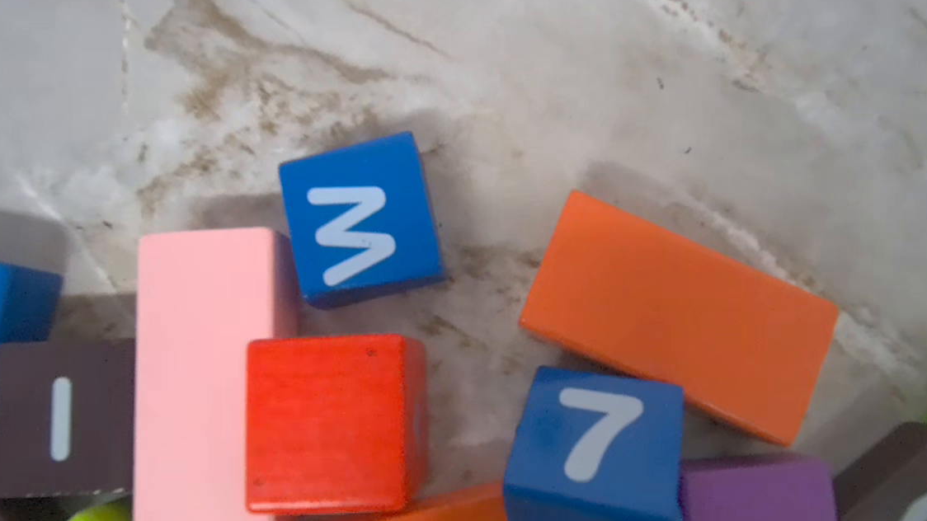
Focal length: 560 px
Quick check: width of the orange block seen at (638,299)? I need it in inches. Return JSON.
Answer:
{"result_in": 1}
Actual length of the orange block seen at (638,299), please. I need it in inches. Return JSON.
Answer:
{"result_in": 2}
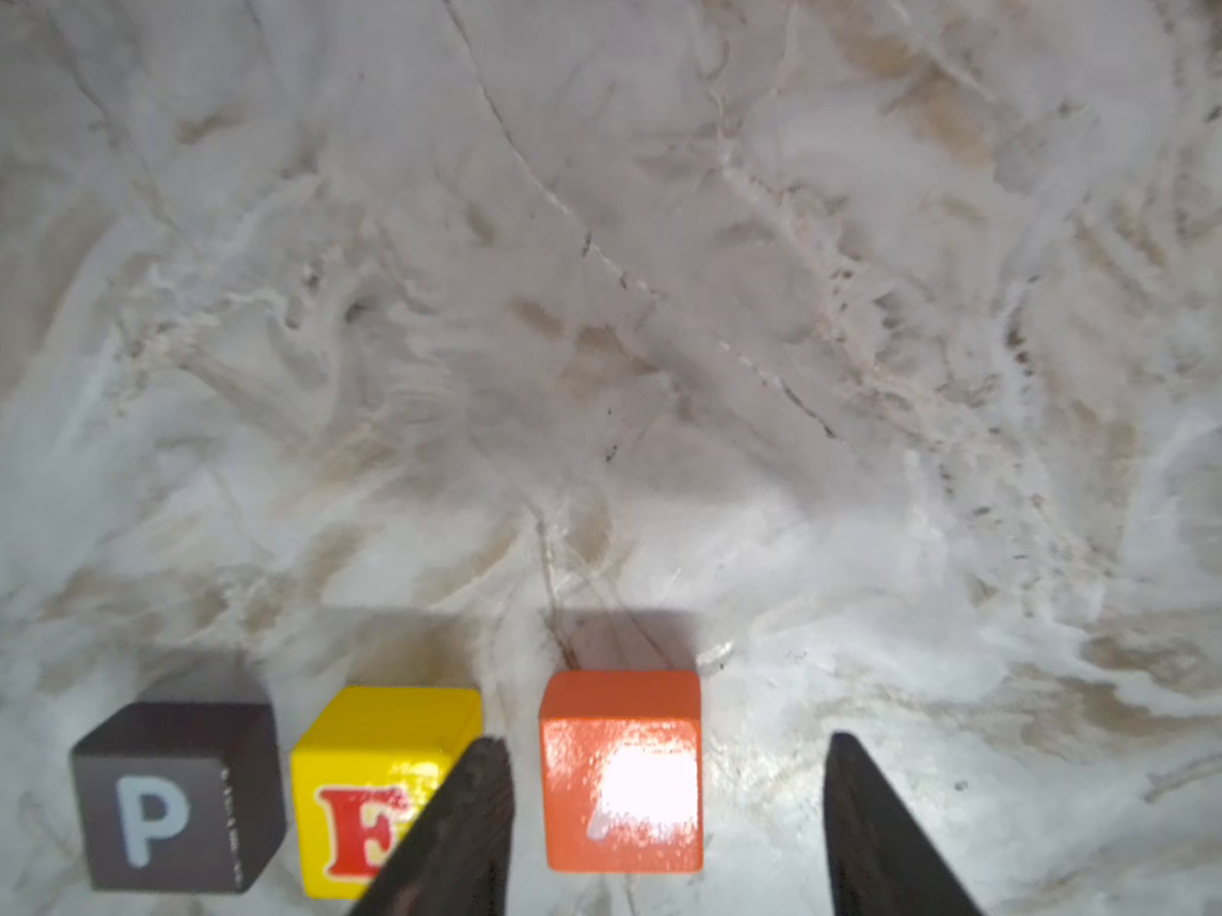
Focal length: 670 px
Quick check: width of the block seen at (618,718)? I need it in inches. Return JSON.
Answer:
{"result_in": 1}
